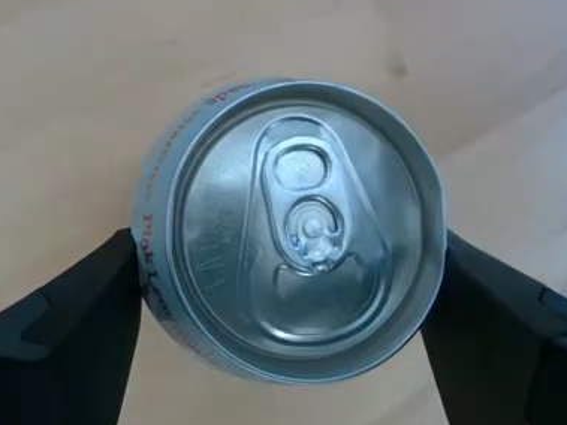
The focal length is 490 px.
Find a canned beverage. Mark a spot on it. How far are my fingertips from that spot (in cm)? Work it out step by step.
Where the fingertips would meet: pixel (261, 250), depth ~ 11.0 cm
Canned beverage: pixel (290, 205), depth ~ 8.7 cm
Ahead = object depth - fingertip depth = 8.7 - 11.0 = -2.3 cm
Right of the fingertips ~ 0.3 cm
Down from the fingertips ~ -1.2 cm
Straight-line distance = sqrt(ahead**2 + right**2 + down**2) = sqrt((-2.3)**2 + 0.3**2 + (-1.2)**2) = 2.6 cm
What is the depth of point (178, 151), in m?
0.087
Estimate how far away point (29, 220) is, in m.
0.199
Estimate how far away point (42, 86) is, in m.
0.203
